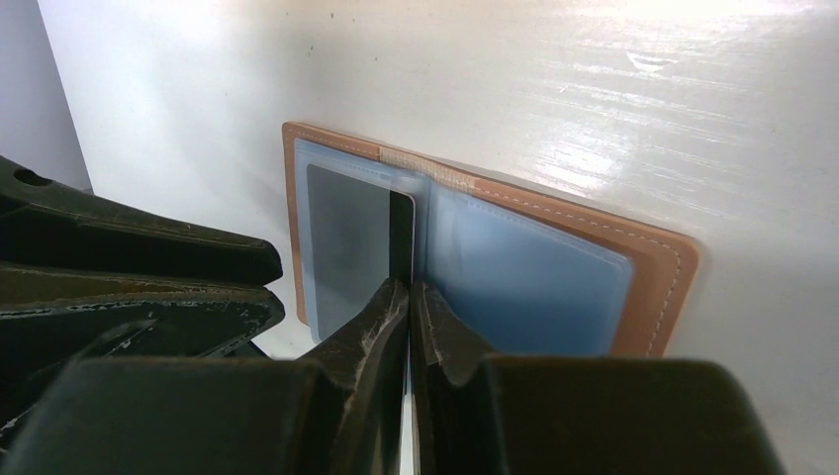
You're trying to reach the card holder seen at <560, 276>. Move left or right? Pretty sure it's right.
